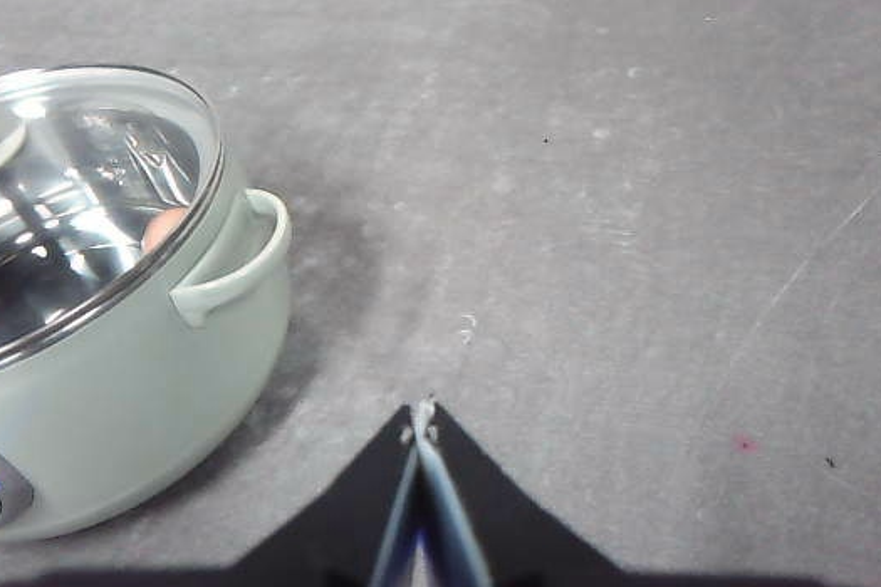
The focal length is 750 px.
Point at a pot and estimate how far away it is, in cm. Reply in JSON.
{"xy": [125, 399], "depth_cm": 32.7}
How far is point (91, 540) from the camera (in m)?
0.38
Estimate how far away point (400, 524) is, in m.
0.10
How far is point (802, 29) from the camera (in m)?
0.61
